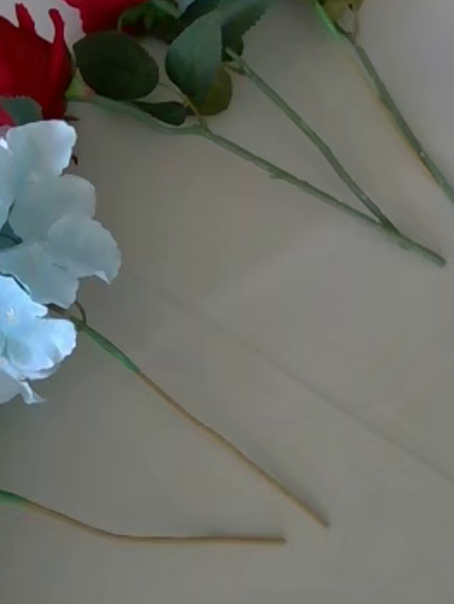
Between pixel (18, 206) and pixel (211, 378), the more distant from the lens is pixel (211, 378).
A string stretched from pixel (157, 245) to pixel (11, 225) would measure 13.1 cm.
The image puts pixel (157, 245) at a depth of 42.3 cm.
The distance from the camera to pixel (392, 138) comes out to 51.4 cm.
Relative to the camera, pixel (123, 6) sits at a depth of 39.5 cm.
